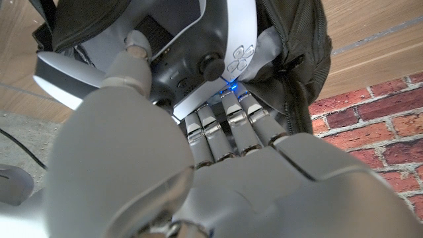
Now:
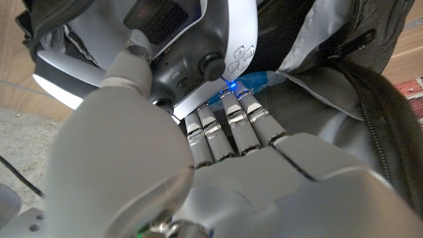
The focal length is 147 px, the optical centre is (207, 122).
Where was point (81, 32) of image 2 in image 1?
[87, 46]
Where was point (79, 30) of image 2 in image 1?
[86, 44]
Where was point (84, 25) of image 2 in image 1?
[91, 41]
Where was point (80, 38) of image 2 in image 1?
[86, 50]
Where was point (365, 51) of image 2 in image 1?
[300, 68]
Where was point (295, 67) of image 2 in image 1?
[251, 79]
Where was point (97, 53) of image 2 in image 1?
[99, 62]
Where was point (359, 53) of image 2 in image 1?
[299, 69]
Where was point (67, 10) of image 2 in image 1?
[83, 33]
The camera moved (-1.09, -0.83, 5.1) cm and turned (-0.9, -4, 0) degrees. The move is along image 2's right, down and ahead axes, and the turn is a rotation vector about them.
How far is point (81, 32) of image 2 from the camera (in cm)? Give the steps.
Same point in image 1: (87, 46)
Lens distortion: small, but non-square pixels can throw off triangulation
Depth: about 17.2 cm
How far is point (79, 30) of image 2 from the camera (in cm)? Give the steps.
Same point in image 1: (86, 44)
Lens distortion: small, but non-square pixels can throw off triangulation
Depth: about 16.9 cm
